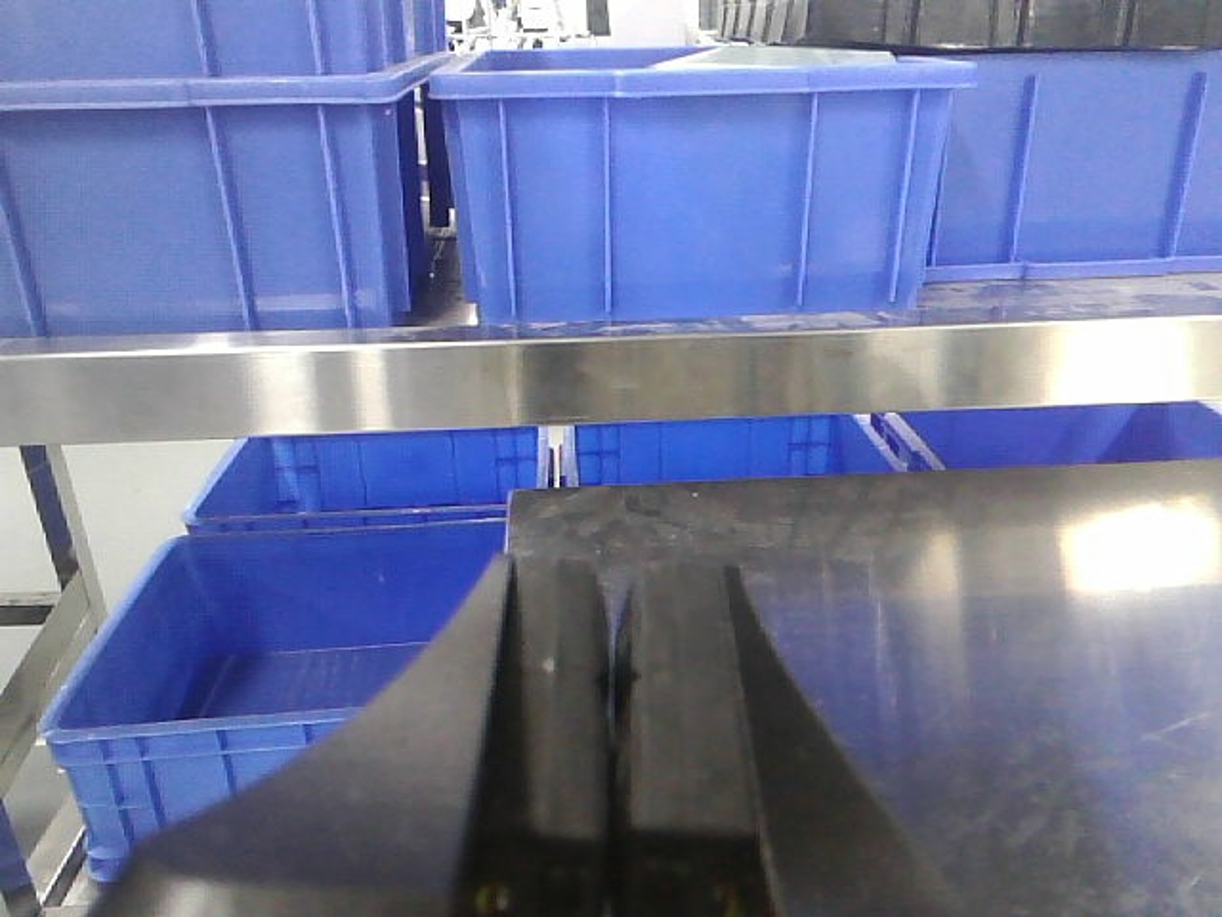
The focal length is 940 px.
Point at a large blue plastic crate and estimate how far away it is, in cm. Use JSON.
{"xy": [172, 205], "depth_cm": 60.0}
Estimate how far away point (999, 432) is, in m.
1.179
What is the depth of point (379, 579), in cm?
118.2
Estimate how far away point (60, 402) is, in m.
0.596
